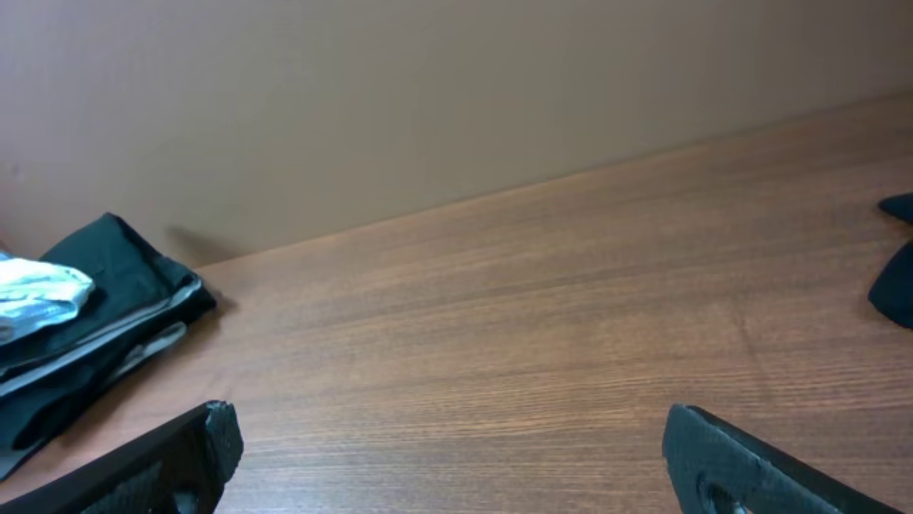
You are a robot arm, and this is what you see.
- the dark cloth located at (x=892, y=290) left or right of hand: right
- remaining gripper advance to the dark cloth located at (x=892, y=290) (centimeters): 18.6
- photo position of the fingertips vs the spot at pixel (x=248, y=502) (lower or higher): higher
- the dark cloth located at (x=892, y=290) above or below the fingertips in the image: above
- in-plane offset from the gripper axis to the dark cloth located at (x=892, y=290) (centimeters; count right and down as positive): [27.8, 7.0]
